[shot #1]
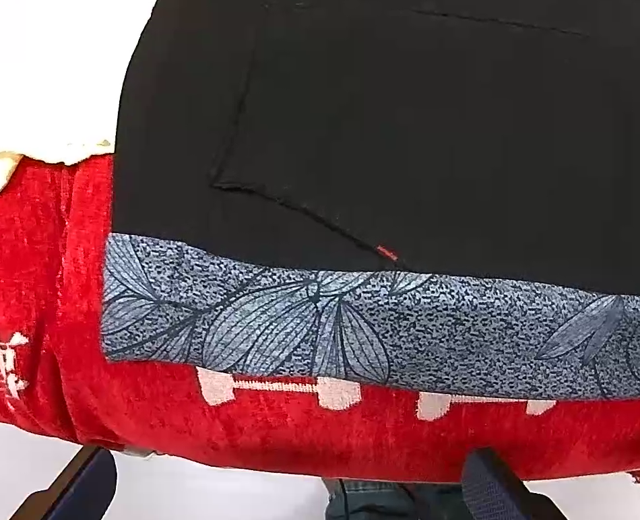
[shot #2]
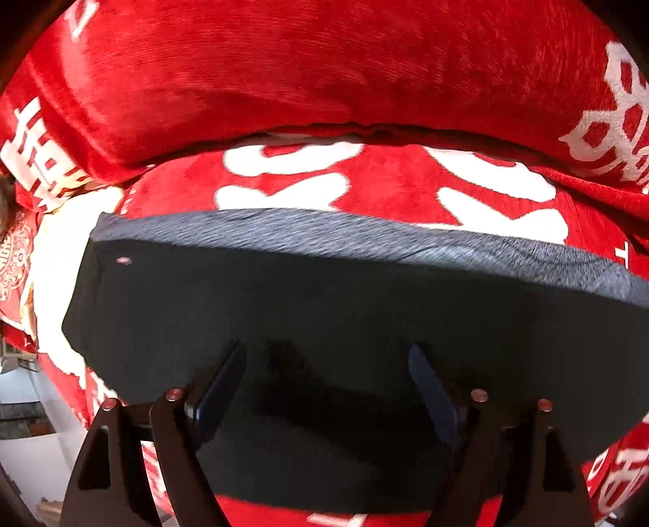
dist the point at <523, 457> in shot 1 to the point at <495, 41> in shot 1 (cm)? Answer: 22.8 cm
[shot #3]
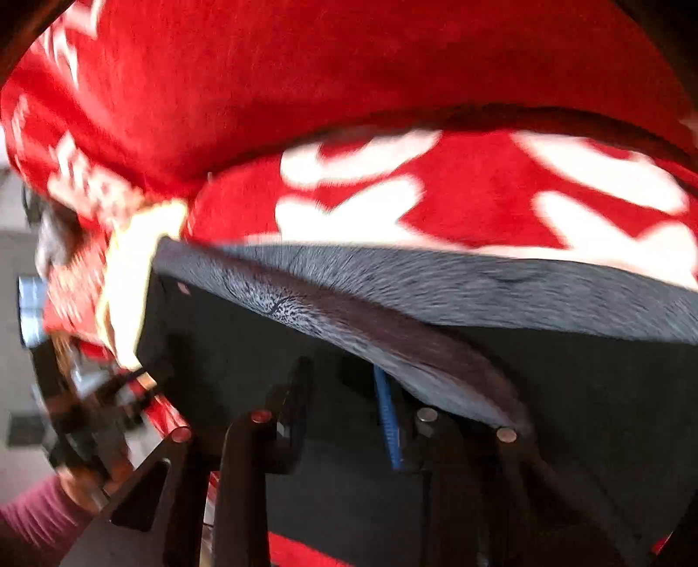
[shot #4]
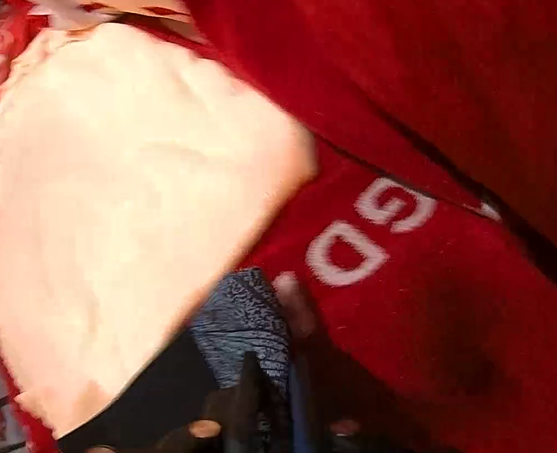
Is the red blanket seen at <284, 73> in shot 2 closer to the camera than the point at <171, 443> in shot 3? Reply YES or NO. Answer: NO
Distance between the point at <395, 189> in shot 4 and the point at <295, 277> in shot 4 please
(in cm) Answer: 6.2 cm
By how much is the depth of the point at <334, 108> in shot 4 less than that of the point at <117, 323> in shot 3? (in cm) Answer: 37.2 cm
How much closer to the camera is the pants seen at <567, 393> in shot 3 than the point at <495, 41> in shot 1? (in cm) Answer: 8.7 cm
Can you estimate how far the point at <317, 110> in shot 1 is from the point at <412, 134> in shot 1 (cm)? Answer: 4.3 cm
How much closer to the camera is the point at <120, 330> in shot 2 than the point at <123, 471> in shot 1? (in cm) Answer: 48.9 cm
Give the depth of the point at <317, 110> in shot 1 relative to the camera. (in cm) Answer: 17.9 cm
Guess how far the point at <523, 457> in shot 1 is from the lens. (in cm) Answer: 20.0 cm
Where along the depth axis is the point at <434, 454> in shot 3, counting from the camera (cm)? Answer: 6.3 cm
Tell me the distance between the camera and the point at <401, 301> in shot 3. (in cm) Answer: 14.5 cm
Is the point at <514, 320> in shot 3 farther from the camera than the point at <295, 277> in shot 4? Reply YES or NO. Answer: NO
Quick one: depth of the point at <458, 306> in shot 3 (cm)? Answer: 13.2 cm
